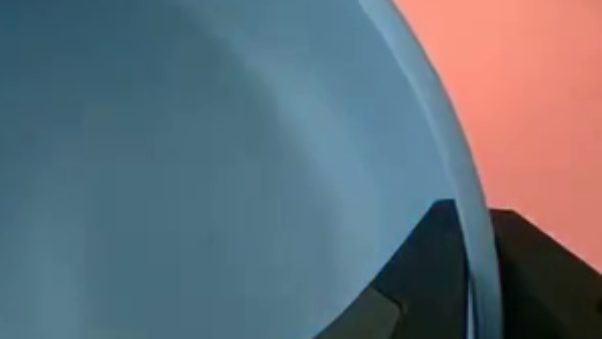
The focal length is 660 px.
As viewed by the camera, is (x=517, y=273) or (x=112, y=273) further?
(x=112, y=273)

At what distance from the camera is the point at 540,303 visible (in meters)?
0.070

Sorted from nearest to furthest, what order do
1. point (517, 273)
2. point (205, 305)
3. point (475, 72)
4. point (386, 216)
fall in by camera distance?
point (517, 273), point (386, 216), point (205, 305), point (475, 72)

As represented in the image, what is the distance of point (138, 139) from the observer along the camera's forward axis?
14.2cm

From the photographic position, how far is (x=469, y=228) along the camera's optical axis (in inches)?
3.23

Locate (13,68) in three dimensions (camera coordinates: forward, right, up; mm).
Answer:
(142, -57, 21)

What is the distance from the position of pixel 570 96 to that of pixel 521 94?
16mm

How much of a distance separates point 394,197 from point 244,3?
0.044 meters

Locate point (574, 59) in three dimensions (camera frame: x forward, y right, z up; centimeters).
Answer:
(20.4, 9.0, 3.6)

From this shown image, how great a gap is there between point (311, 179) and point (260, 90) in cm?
2.0

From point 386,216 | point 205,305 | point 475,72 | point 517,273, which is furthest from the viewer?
point 475,72

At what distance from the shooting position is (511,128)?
0.701 ft

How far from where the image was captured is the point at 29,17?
5.37 inches

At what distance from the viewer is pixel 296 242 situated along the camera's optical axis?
0.436 ft

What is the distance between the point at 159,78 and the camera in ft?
0.449

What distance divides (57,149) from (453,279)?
0.099m

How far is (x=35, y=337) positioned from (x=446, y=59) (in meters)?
0.143

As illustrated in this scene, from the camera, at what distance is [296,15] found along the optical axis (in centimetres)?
11.4

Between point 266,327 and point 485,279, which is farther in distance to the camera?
point 266,327

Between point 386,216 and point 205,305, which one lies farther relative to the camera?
point 205,305

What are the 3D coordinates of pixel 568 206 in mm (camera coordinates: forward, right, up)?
(210, 89, -13)

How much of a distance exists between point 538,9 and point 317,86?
0.119m

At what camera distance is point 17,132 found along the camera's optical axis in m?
0.147
